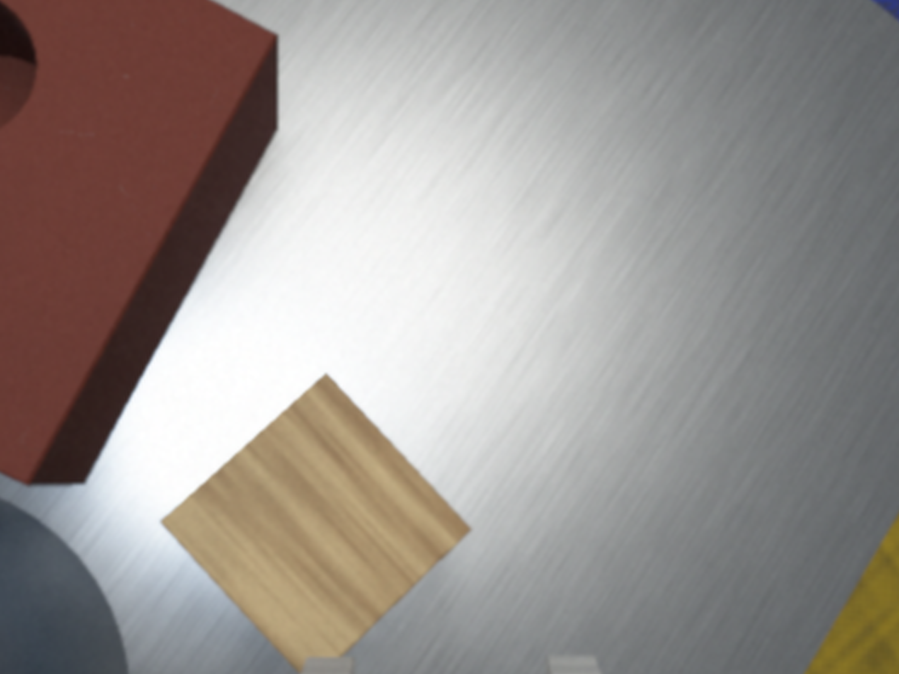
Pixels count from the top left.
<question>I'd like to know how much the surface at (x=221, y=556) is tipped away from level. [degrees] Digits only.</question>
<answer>0</answer>
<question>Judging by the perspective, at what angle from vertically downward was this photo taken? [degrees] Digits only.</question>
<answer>12</answer>
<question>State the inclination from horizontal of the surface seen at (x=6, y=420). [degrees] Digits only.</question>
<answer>0</answer>
